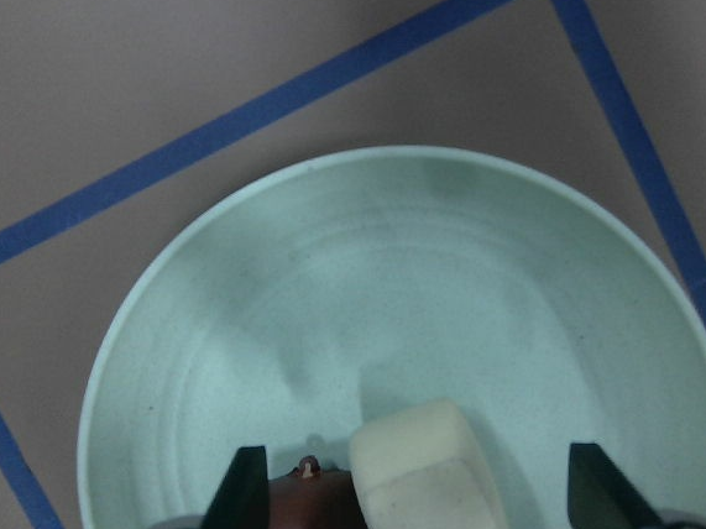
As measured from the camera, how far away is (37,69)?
0.194 metres

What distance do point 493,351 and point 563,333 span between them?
0.078 ft

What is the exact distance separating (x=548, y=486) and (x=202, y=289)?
13.4cm

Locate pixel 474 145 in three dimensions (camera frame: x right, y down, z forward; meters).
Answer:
(0.041, -0.040, 0.190)

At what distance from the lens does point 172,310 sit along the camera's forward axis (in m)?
0.183

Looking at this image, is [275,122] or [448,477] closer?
[448,477]

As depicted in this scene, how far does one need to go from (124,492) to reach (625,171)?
195 mm

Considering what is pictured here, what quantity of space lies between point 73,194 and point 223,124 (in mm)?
56

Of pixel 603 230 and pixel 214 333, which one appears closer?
pixel 603 230

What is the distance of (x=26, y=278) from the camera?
199 millimetres

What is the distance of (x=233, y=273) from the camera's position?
0.187 metres

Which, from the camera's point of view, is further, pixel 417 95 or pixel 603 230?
pixel 417 95

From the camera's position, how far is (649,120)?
187mm

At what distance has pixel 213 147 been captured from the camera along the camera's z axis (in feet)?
0.634

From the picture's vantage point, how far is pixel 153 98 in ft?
0.632

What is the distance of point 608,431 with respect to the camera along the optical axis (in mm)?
191

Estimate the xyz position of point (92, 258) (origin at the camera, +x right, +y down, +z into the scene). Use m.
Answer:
(-0.089, -0.002, 0.198)

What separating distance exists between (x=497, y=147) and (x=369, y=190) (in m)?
0.047

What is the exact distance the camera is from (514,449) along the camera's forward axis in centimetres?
19.5

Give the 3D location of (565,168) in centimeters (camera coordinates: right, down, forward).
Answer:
(7.1, -3.2, 18.9)

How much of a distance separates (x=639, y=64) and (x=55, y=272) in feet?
0.685
